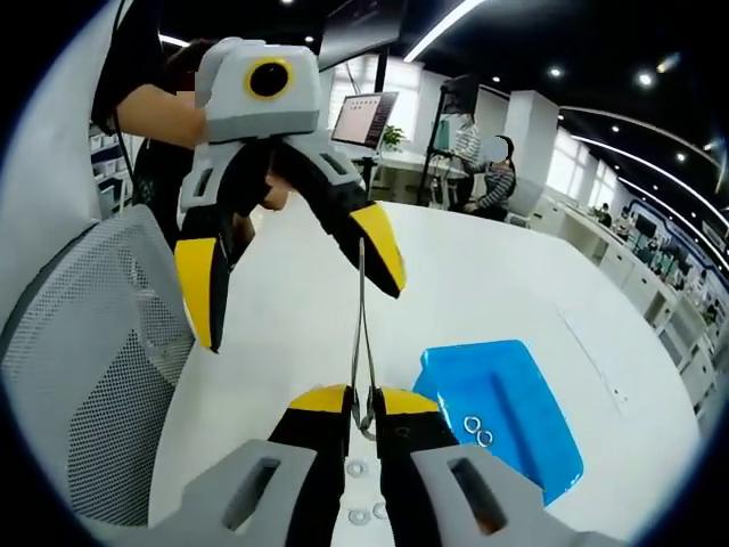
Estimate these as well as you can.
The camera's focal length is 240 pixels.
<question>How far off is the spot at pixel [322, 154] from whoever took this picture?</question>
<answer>The photo places the spot at pixel [322, 154] at a depth of 14.0 cm.</answer>
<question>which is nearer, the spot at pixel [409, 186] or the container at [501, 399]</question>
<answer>From the camera's viewpoint, the closer of the spot at pixel [409, 186] and the container at [501, 399] is the container at [501, 399].</answer>
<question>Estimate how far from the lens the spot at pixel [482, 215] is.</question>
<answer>The spot at pixel [482, 215] has a depth from the camera of 192.6 cm.</answer>
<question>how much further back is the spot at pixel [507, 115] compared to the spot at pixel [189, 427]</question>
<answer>The depth of the spot at pixel [507, 115] exceeds that of the spot at pixel [189, 427] by 294.2 cm.</answer>
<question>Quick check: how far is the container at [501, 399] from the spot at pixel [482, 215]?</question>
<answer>A straight line from the container at [501, 399] to the spot at pixel [482, 215] would be 206.2 cm long.</answer>
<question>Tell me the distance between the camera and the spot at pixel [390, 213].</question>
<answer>From where the picture was taken, the spot at pixel [390, 213] is about 62.2 cm away.</answer>
